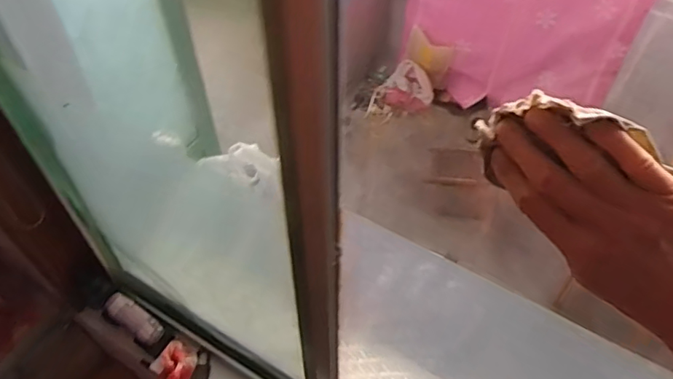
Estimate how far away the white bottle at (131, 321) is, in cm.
118.0
